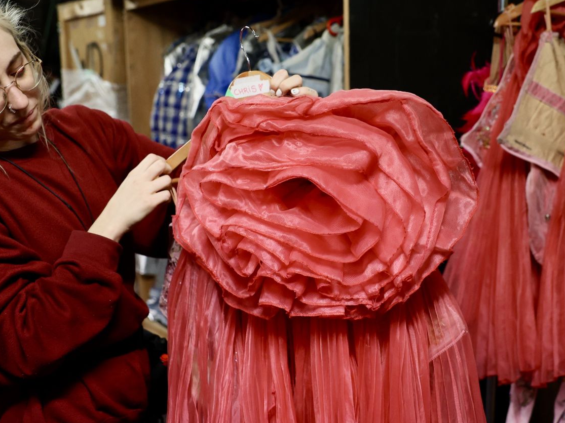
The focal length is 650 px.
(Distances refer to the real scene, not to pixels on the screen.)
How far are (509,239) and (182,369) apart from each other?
0.87 meters

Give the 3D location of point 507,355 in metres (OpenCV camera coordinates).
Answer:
(0.51, 0.33, 1.47)

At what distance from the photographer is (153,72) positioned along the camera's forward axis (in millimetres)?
2930

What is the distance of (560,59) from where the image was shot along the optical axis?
1.39 meters

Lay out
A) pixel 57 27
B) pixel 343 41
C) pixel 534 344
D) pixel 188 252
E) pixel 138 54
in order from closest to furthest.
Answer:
pixel 188 252
pixel 534 344
pixel 343 41
pixel 138 54
pixel 57 27

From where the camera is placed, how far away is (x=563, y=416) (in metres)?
1.50

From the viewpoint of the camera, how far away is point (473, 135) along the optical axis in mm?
1557

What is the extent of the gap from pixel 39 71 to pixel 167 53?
1.84 m

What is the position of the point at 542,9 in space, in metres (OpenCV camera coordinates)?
(0.58, -0.45, 1.43)

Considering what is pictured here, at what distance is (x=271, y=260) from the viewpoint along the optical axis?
30.7 inches

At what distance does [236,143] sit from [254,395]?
328 mm

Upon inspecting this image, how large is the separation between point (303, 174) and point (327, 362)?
255 millimetres

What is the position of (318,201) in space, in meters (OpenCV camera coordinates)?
(0.05, -0.01, 0.83)

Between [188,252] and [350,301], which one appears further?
[188,252]

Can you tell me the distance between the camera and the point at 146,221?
3.83ft

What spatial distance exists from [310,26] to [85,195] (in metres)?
1.47

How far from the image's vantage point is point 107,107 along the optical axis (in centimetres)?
288

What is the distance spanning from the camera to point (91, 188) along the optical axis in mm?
1129

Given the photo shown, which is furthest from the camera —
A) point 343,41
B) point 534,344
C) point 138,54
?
point 138,54

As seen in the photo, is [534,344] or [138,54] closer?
[534,344]

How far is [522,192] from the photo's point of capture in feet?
4.82

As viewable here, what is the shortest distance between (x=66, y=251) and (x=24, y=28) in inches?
16.7

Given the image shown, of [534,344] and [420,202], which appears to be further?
[534,344]
